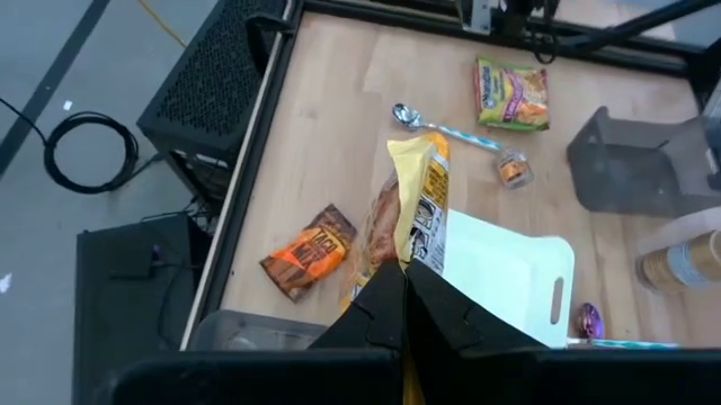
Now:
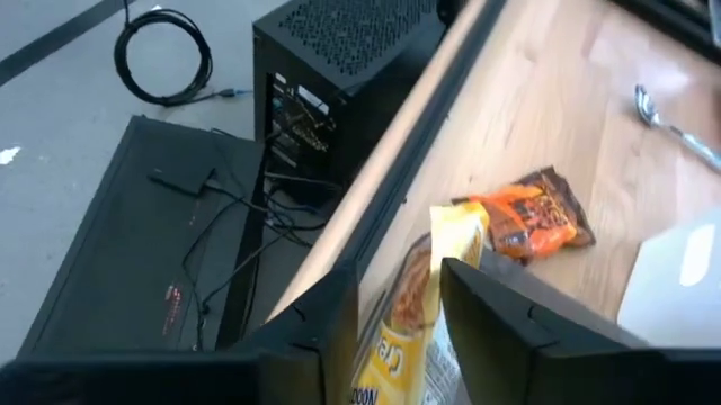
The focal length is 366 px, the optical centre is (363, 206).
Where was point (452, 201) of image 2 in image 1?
[260, 263]
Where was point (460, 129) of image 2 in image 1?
[263, 204]
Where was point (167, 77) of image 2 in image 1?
[101, 167]
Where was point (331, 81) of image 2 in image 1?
[215, 146]
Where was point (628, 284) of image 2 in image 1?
hidden
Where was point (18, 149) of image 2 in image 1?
[9, 276]
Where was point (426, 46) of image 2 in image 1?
hidden
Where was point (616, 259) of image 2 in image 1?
hidden
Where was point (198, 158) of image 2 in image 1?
[139, 247]
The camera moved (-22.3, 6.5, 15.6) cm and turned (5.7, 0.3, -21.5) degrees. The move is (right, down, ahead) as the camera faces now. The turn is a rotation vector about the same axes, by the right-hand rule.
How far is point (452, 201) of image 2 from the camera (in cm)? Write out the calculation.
In image 1: (260, 263)
Lens distortion: small
Corrected for the turn = (260, 263) rotated by (-5.7, -0.3, 21.5) degrees = (236, 257)
Disparity in x = 236 - 452 = -216 px
Pixels from centre = 236 - 363 = -127 px
Depth = (focal length * move right - pixels from centre * move ahead) / disparity = (366 * (-22.3) - (-127) * 15.6) / (-216) = (-8161.8 - (-1981.2)) / (-216) = -6180.6 / (-216) = 28.6 cm
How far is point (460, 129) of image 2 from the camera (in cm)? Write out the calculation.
In image 1: (263, 204)
Lens distortion: small
Corrected for the turn = (263, 204) rotated by (-5.7, -0.3, 21.5) degrees = (262, 203)
Disparity in x = 262 - 460 = -198 px
Pixels from centre = 262 - 363 = -101 px
Depth = (focal length * move right - pixels from centre * move ahead) / disparity = (366 * (-22.3) - (-101) * 15.6) / (-198) = (-8161.8 - (-1575.6)) / (-198) = -6586.2 / (-198) = 33.3 cm
